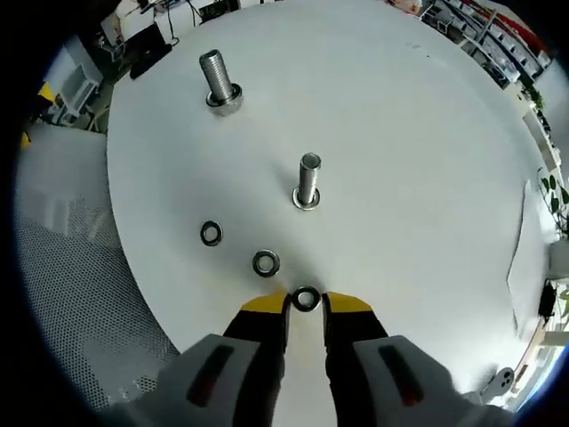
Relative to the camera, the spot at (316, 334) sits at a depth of 116 mm.
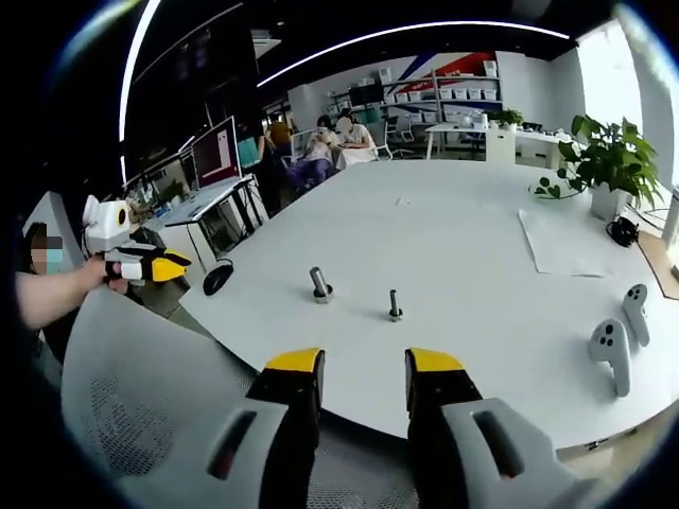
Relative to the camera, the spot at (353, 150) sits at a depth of 2750 mm.
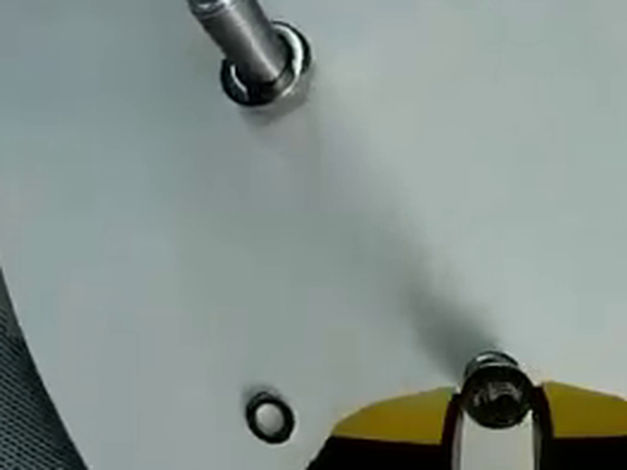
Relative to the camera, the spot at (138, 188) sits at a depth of 211 mm.
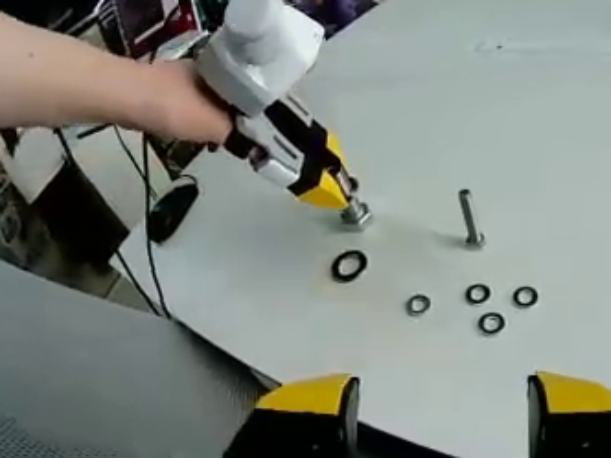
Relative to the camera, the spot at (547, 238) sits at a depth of 273 mm.
